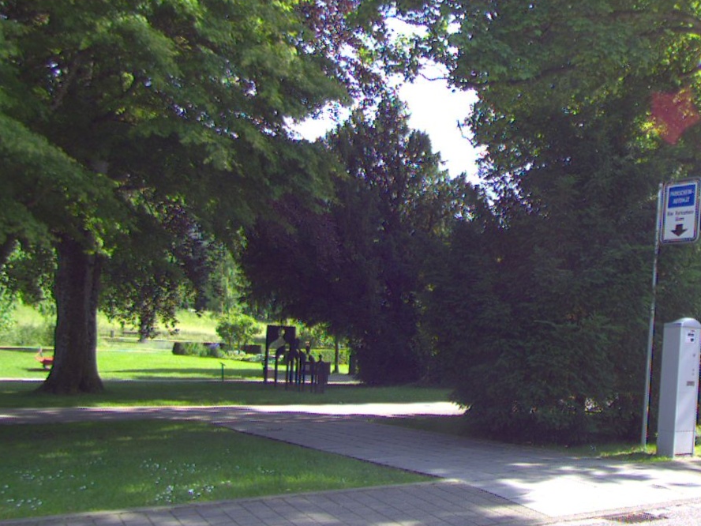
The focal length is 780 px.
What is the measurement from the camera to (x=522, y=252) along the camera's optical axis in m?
11.3

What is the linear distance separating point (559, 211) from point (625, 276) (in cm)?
125

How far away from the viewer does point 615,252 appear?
1014cm

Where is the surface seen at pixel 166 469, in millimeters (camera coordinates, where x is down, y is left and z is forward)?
(1995, 1850, 7749)

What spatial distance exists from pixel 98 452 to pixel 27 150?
3562 millimetres

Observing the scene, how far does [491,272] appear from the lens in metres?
11.5

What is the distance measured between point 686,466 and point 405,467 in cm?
337

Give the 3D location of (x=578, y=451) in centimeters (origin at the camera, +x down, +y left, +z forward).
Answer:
(232, -293, 969)

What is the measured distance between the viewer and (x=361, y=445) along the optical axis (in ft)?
33.0

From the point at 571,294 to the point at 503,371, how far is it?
4.80 ft

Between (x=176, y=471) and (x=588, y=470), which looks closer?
(x=176, y=471)

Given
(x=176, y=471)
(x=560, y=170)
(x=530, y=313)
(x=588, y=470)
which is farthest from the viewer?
(x=530, y=313)

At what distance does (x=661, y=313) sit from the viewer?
11105 mm

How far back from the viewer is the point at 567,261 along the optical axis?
1130 centimetres

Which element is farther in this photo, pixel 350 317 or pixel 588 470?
pixel 350 317

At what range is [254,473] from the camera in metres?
7.40

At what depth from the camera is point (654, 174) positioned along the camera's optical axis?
10.7 metres

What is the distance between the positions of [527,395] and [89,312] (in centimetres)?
1588

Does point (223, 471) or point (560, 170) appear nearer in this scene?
point (223, 471)

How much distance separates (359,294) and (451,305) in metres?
17.8

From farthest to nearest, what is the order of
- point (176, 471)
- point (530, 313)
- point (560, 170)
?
point (530, 313), point (560, 170), point (176, 471)

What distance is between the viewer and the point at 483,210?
12.6 metres

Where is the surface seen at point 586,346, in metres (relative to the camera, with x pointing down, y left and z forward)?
(1.10, -3.25, 10.51)
